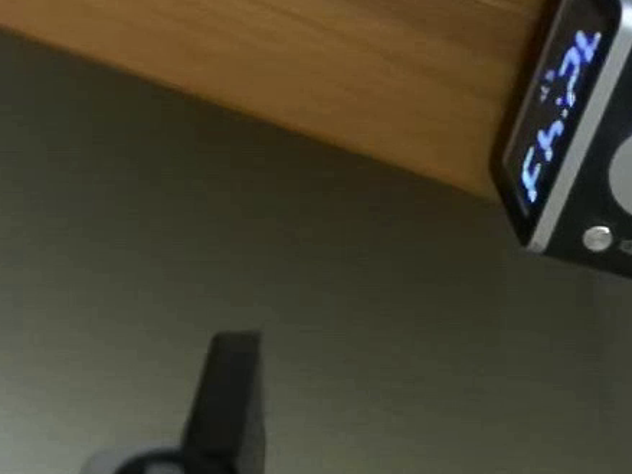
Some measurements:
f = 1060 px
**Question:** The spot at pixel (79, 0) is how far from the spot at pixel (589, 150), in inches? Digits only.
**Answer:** 8.0

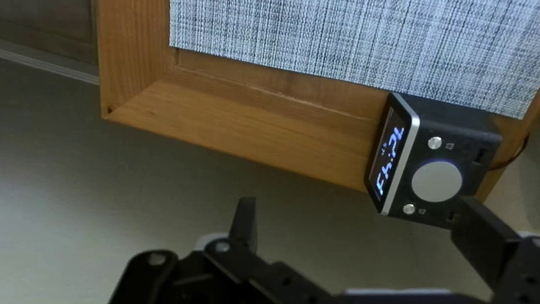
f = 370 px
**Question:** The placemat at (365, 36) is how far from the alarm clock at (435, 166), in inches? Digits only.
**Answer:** 4.9

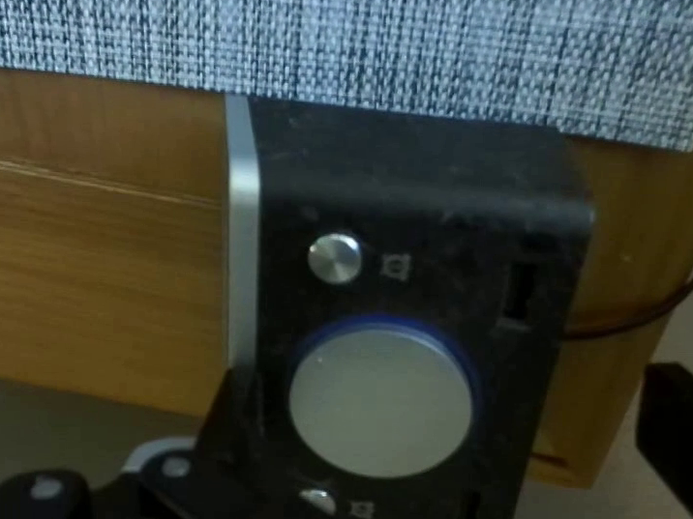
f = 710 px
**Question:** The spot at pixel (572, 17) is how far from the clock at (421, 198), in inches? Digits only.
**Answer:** 2.8

